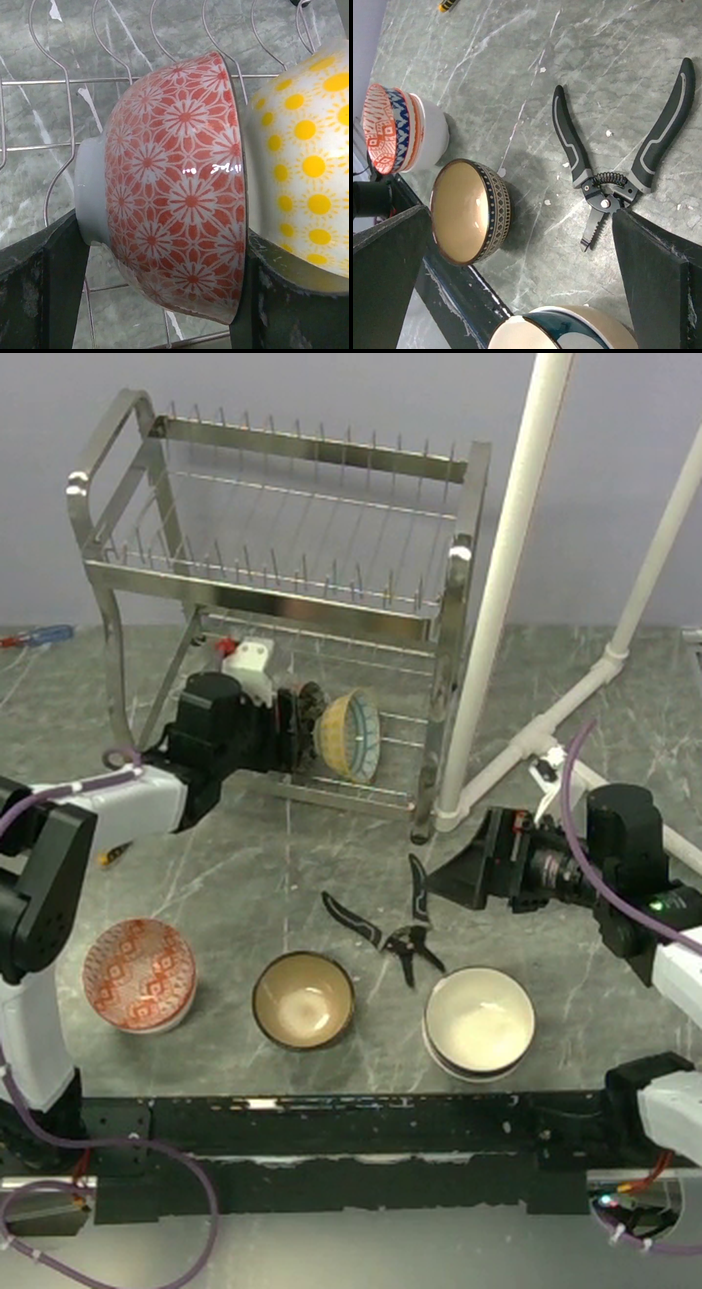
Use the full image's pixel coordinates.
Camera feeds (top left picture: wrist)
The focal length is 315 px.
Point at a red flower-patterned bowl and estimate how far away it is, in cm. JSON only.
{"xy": [182, 182], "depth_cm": 9.0}
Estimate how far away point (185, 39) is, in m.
0.271
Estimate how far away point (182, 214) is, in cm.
9.0
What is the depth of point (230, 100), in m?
0.093
